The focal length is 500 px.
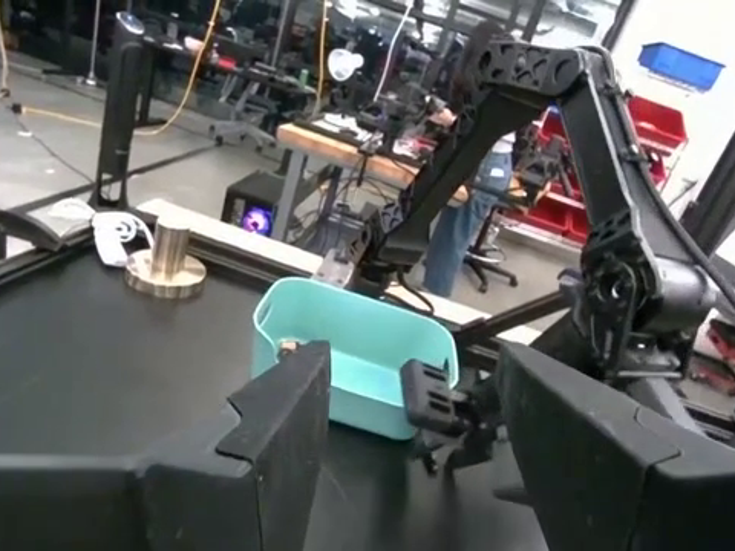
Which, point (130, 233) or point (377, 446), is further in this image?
point (130, 233)

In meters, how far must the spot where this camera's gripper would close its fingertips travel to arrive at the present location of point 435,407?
0.337

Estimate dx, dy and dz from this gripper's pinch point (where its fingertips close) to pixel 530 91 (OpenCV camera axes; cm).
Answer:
(13.9, -19.0, 34.6)

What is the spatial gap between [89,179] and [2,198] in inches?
30.21

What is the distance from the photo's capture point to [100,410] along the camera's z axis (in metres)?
0.454

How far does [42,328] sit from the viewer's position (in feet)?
1.747

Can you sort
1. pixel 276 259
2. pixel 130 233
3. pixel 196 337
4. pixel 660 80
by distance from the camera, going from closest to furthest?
pixel 196 337 → pixel 130 233 → pixel 276 259 → pixel 660 80

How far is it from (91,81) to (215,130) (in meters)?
1.602

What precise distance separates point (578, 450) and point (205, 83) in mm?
5298

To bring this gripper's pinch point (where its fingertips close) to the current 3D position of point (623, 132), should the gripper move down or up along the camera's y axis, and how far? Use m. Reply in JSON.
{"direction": "up", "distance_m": 0.134}

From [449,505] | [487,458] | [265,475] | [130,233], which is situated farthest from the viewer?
[130,233]

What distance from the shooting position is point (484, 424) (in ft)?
1.402

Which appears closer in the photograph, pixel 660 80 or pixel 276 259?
pixel 276 259

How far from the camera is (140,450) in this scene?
0.426 meters

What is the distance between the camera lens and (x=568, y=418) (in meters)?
0.075

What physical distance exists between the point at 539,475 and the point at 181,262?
0.690 metres

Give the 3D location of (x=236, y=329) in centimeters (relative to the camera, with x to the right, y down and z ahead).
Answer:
(-17.4, 7.2, 66.0)

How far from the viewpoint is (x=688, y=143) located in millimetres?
4581

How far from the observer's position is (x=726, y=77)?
436.7 centimetres

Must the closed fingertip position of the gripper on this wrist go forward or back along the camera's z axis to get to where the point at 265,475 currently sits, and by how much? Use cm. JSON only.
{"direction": "back", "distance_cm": 4.8}

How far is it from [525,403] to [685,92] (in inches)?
218.89

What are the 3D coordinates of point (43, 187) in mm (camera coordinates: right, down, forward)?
(-2013, -547, 3073)

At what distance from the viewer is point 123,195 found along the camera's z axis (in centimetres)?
314.3

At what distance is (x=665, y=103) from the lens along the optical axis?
4.591m

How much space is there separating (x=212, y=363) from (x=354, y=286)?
0.235 meters

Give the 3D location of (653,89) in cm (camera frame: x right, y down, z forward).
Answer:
(266.9, -174.0, 459.9)

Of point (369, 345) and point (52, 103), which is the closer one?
point (369, 345)
